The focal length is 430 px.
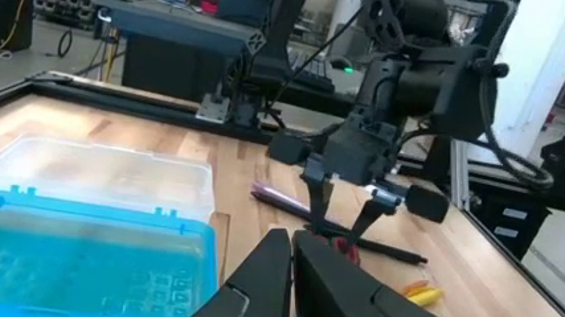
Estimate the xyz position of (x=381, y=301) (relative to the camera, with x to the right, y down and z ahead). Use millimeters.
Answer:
(16, 23, 68)

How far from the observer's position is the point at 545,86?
9.918 ft

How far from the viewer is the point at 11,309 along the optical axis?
0.237 meters

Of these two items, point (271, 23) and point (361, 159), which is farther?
point (271, 23)

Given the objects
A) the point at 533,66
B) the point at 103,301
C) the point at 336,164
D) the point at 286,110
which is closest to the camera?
the point at 103,301

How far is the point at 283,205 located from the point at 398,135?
0.163 m

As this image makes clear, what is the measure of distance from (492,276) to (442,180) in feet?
0.936

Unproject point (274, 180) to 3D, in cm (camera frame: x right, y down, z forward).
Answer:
(-1.2, 2.9, 56.9)

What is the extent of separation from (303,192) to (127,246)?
0.277m

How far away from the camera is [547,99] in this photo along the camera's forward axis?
306.4cm

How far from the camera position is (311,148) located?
0.437 metres

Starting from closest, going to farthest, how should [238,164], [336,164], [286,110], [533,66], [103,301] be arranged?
[103,301], [336,164], [238,164], [286,110], [533,66]

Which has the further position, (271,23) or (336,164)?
(271,23)

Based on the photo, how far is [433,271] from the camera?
46.2 centimetres

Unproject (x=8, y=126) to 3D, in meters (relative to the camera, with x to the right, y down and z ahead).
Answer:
(-0.332, -0.040, 0.495)

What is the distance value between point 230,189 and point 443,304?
0.258 m

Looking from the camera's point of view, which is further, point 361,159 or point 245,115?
point 245,115

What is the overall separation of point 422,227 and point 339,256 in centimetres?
50.3

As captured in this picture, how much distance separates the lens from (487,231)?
24.32 inches

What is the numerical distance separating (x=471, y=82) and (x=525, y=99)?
3.099 metres

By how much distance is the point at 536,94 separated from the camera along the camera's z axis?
9.955ft

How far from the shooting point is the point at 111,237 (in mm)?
346

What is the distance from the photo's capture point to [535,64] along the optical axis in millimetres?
2989
